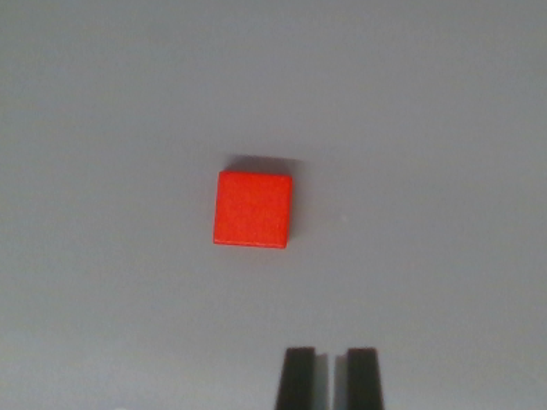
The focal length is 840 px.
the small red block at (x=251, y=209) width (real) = 46 millimetres
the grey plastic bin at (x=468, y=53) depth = 542 millimetres
